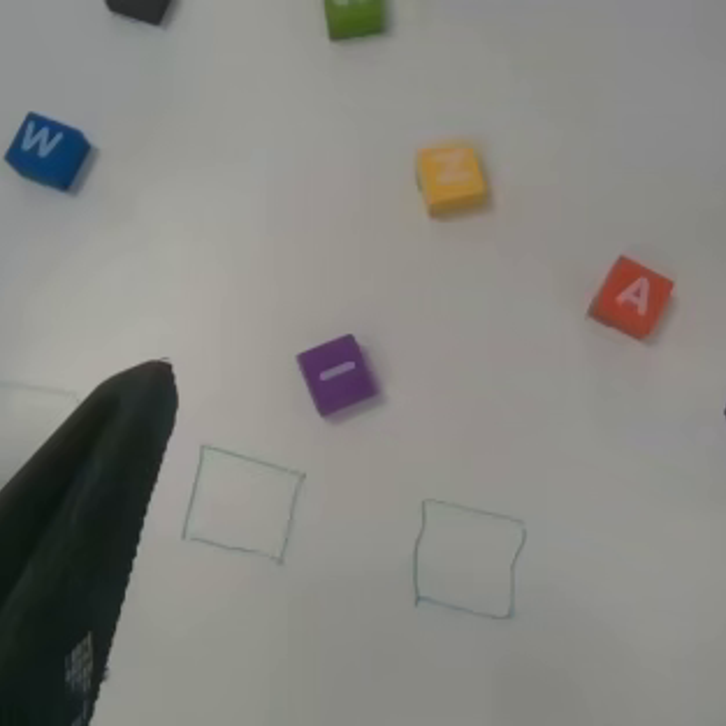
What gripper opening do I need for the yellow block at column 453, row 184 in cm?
About 3.1 centimetres.

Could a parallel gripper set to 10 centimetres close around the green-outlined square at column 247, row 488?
Yes.

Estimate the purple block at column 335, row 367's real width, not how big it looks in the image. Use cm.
About 2.9 centimetres.

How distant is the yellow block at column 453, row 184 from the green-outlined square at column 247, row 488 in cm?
About 18.1 centimetres.

